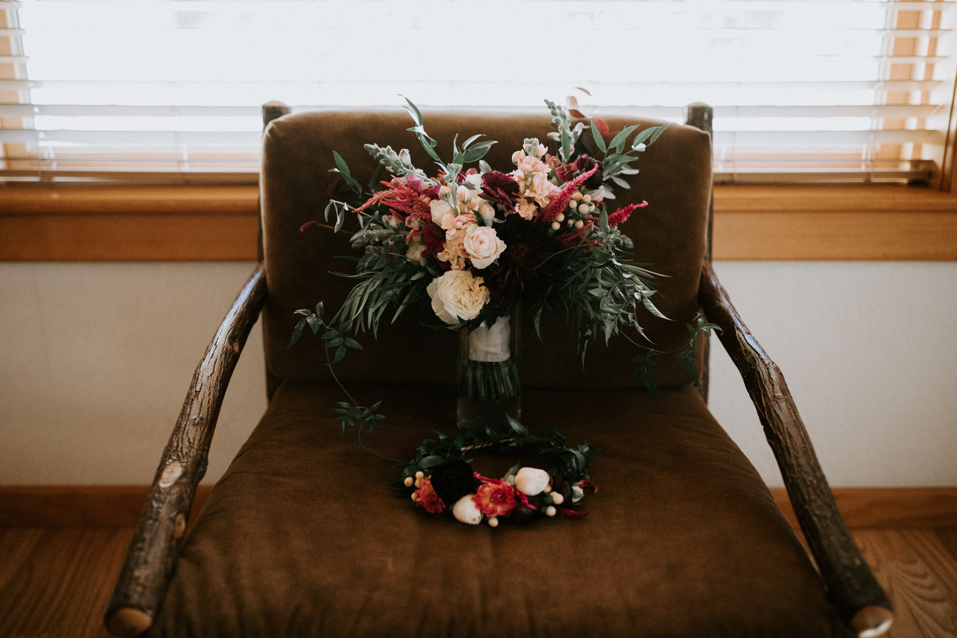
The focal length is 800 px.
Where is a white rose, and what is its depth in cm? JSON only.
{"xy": [457, 296], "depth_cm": 88.4}
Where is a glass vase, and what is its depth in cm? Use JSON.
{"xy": [490, 373], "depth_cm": 102.0}
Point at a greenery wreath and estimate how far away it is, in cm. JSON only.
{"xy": [504, 494], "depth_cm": 88.3}
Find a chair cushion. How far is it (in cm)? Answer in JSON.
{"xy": [411, 340], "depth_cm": 116.4}
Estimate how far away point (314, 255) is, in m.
1.14
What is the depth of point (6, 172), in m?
1.37
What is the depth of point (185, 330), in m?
1.40
